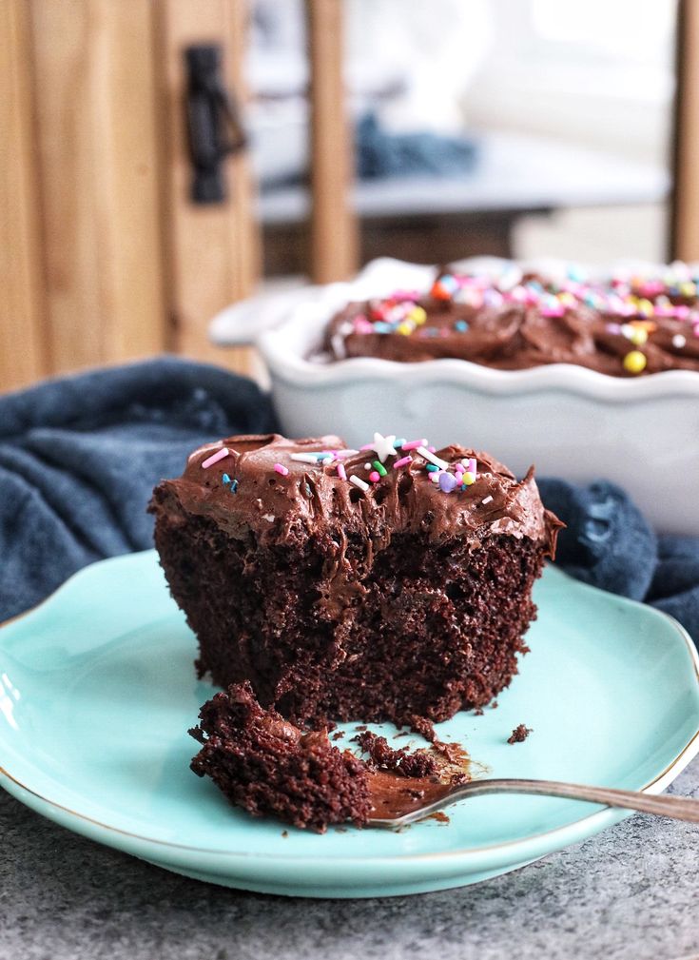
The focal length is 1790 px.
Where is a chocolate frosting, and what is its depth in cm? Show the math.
Pixel: (348, 506)
Endpoints: (162, 489), (559, 523)
Apparent size = sqrt((559 - 162)^2 + (523 - 489)^2) = 398 px
Actual size: about 8.2 cm
Distance = focal length * actual size / apparent size = 1790 * 8.2 / 398 = 36.9 cm
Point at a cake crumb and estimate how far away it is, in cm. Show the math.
Pixel: (397, 756)
Endpoints: (355, 738), (436, 772)
Apparent size = sqrt((436 - 355)^2 + (772 - 738)^2) = 88 px
Actual size: about 1.7 cm
Distance = focal length * actual size / apparent size = 1790 * 1.7 / 88 = 34.6 cm
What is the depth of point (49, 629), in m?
0.408
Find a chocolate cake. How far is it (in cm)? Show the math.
Pixel: (355, 572)
Endpoints: (156, 543), (530, 596)
Apparent size = sqrt((530 - 156)^2 + (596 - 543)^2) = 378 px
Actual size: about 7.9 cm
Distance = focal length * actual size / apparent size = 1790 * 7.9 / 378 = 37.4 cm
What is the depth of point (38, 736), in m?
0.361
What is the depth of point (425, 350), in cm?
48.6
